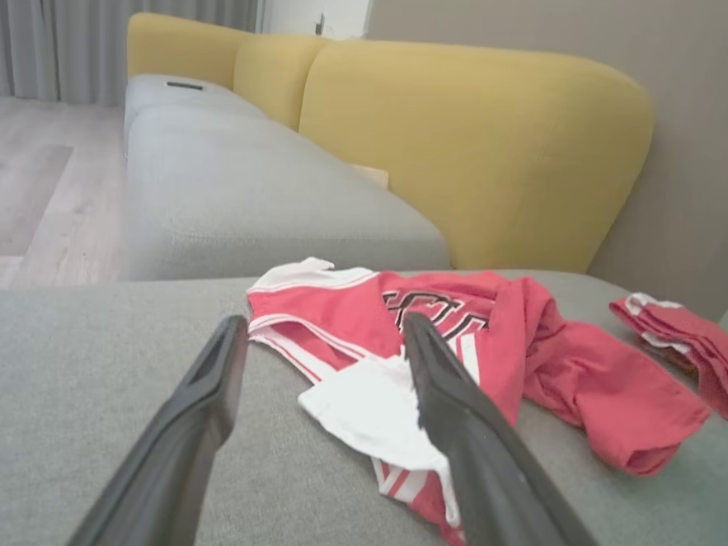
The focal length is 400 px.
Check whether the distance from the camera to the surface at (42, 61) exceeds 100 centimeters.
yes
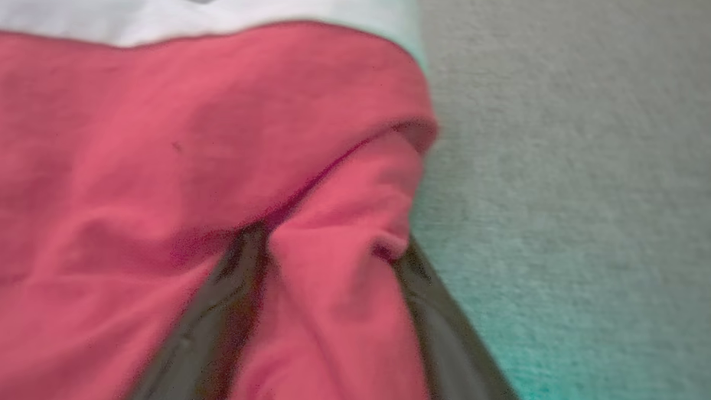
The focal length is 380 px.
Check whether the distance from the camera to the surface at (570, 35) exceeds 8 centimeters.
yes
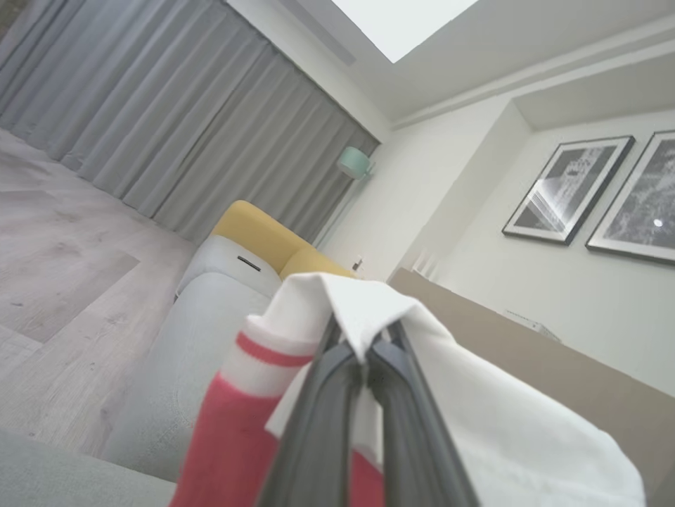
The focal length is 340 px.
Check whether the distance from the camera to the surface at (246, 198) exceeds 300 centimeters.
yes
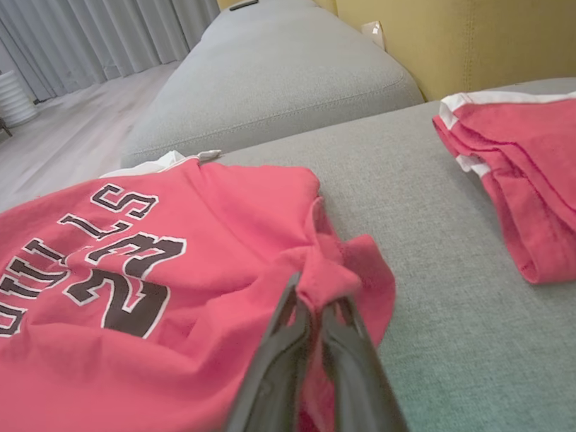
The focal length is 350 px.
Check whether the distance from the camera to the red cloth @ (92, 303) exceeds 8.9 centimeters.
yes
